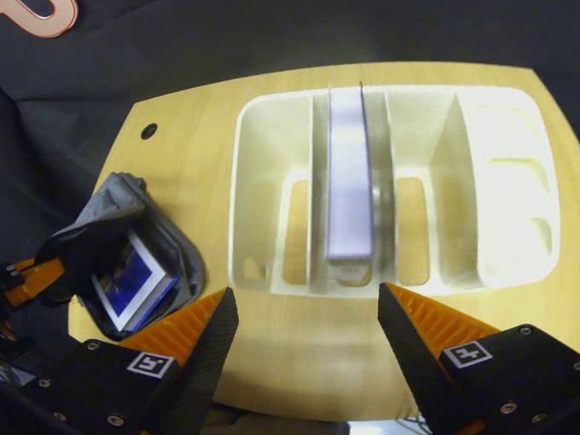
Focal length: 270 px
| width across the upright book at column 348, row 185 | 28 millimeters |
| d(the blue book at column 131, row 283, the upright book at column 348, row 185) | 401 millimeters |
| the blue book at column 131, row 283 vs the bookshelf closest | the bookshelf |
